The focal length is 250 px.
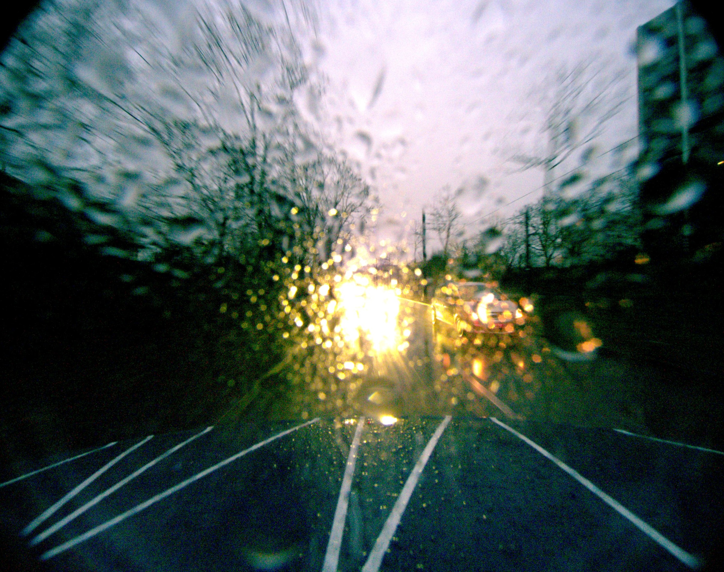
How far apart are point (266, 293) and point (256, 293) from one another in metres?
0.77

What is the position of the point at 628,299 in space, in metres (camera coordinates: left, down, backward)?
(-22.92, 0.90, -22.01)

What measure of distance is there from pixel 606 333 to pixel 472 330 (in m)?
3.72

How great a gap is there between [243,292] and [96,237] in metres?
5.26

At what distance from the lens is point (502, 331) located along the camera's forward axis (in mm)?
7303

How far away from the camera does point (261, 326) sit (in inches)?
314

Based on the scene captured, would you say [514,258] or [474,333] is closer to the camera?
[474,333]

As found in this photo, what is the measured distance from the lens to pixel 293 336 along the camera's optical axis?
299 inches

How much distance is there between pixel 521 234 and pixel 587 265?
30.5 feet

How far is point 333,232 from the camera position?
960 inches

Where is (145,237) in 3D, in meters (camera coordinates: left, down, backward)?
(6.76, -1.57, -7.87)

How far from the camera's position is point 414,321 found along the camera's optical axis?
1185 centimetres

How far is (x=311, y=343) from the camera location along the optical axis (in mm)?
7680

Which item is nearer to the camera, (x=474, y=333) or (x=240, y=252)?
(x=474, y=333)

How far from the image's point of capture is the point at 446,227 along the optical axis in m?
18.2

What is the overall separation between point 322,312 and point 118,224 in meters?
9.30

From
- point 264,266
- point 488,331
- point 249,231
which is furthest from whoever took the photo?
point 264,266

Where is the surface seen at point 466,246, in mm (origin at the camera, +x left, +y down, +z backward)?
(-15529, -6444, -38449)

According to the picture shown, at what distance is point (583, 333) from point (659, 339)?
1.56 m

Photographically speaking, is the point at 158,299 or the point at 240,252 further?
the point at 240,252

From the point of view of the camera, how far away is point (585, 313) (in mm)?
12298

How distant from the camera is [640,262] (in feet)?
91.1

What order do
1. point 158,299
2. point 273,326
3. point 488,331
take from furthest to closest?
point 273,326 → point 488,331 → point 158,299
